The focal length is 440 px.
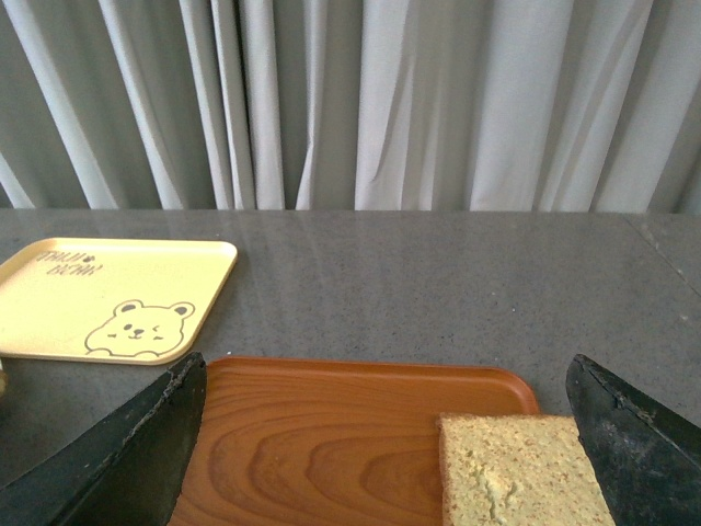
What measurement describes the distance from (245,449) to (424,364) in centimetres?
18.1

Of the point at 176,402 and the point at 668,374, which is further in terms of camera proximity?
the point at 668,374

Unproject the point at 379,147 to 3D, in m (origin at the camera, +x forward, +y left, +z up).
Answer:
(0.624, -0.041, 0.173)

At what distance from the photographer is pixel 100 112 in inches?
26.24

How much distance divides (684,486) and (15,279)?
26.82 inches

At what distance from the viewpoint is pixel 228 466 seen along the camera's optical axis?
333 mm

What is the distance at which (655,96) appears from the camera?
1.873 feet

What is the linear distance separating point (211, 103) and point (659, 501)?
65.4 centimetres

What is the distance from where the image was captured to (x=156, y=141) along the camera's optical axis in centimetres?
65.7

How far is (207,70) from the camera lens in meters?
0.589

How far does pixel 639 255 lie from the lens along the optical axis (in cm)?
58.1

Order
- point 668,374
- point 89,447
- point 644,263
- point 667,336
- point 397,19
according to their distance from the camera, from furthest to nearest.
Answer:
point 644,263, point 397,19, point 667,336, point 668,374, point 89,447

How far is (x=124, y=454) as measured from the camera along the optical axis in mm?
68

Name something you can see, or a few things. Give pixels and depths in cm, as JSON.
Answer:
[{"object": "wood-grain tray", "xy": [319, 439], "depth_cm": 35.1}]

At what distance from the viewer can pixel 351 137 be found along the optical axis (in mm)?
653

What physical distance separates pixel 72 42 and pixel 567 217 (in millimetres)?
771

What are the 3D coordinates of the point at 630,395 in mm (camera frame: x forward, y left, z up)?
(82, -53, -24)

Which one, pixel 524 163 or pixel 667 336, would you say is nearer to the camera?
pixel 667 336
